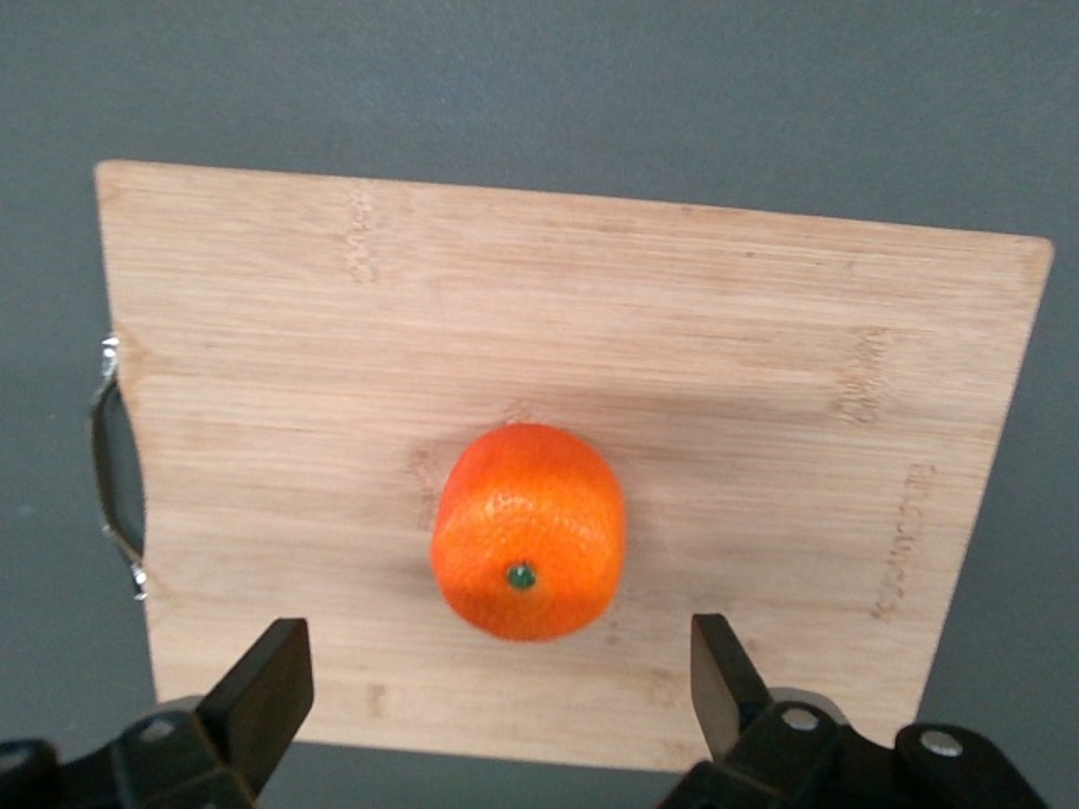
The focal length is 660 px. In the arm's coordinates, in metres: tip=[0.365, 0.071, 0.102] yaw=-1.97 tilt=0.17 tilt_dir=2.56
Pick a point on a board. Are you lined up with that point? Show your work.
Board: at (788, 383)
Spot straight below the gripper: (514, 582)
Offset right in the picture ≈ 0.097 m
Offset up in the picture ≈ 0.050 m
Picture right, in the arm's axes = (cos(yaw), sin(yaw)) = (cos(-1.97), sin(-1.97)) = (-0.389, -0.921)
Picture up, in the arm's axes = (-sin(yaw), cos(yaw)) = (0.921, -0.389)
Move = offset right × picture right + offset up × picture up = 0.097 × (-0.389, -0.921) + 0.050 × (0.921, -0.389) = (0.008, -0.109) m
Target = tip + move = (0.365, 0.071) + (0.008, -0.109) = (0.373, -0.038) m
Length of the move = √(0.008² + (-0.109)²) = 0.109 m
Lined up (within 0.02 m)? 0.109 ≥ 0.02, so no
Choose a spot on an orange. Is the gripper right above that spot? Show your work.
Orange: at (530, 526)
Spot straight below the gripper: (514, 582)
Offset right in the picture ≈ 0.005 m
Offset up in the picture ≈ 0.018 m
Picture right, in the arm's axes = (cos(yaw), sin(yaw)) = (cos(-1.97), sin(-1.97)) = (-0.389, -0.921)
Picture up, in the arm's axes = (-sin(yaw), cos(yaw)) = (0.921, -0.389)
Move = offset right × picture right + offset up × picture up = 0.005 × (-0.389, -0.921) + 0.018 × (0.921, -0.389) = (0.015, -0.012) m
Target = tip + move = (0.365, 0.071) + (0.015, -0.012) = (0.380, 0.059) m
Length of the move = √(0.015² + (-0.012)²) = 0.019 m
Lined up (within 0.02 m)? 0.019 < 0.02, so yes
